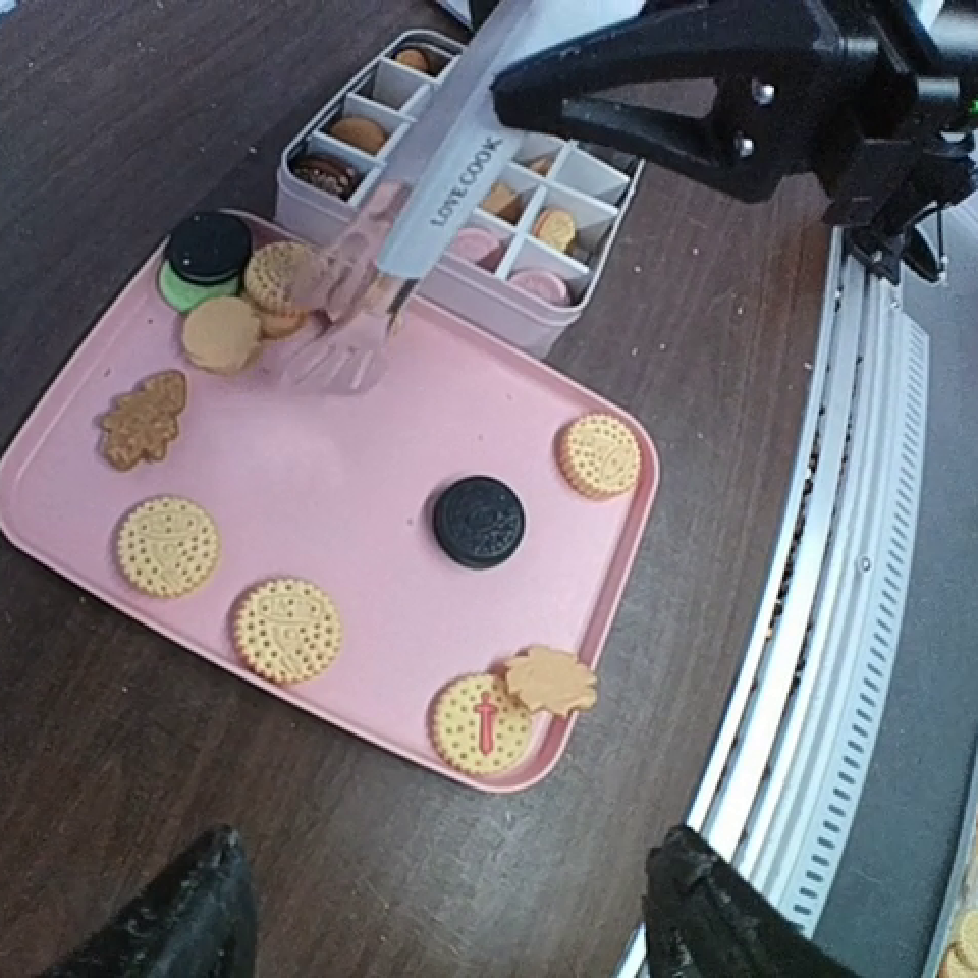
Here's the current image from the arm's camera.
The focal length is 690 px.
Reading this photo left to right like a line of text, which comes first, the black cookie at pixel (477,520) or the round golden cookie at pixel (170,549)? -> the round golden cookie
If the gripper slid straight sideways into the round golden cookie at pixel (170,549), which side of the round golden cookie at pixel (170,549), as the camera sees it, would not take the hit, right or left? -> left
